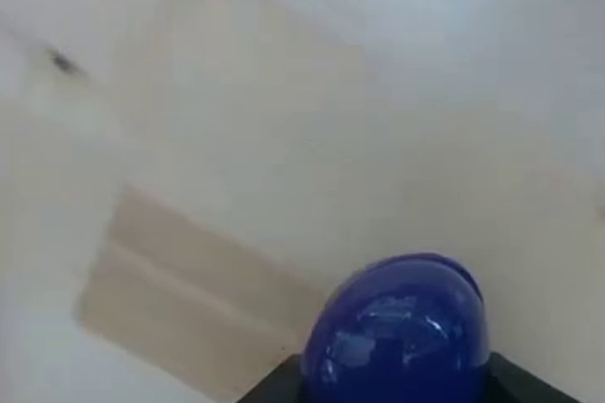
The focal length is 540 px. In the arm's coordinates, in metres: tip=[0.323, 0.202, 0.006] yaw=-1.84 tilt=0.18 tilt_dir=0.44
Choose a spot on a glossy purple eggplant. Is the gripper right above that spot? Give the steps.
Glossy purple eggplant: at (395, 357)
Spot straight below the gripper: (392, 371)
Gap right in the image ~ 0.001 m
Gap up in the image ~ 0.011 m
Image right, in the arm's axes = (cos(yaw), sin(yaw)) = (cos(-1.84), sin(-1.84)) = (-0.266, -0.964)
Image up, in the arm's axes = (-sin(yaw), cos(yaw)) = (0.964, -0.266)
Move = gap right * image right + gap up * image up = 0.001 * (-0.266, -0.964) + 0.011 * (0.964, -0.266) = (0.010, -0.004) m
Target = tip + move = (0.323, 0.202) + (0.010, -0.004) = (0.333, 0.198) m
Distance to move = sqrt(0.010**2 + (-0.004)**2) = 0.011 m
Lined up (within 0.02 m)? 0.011 < 0.02, so yes
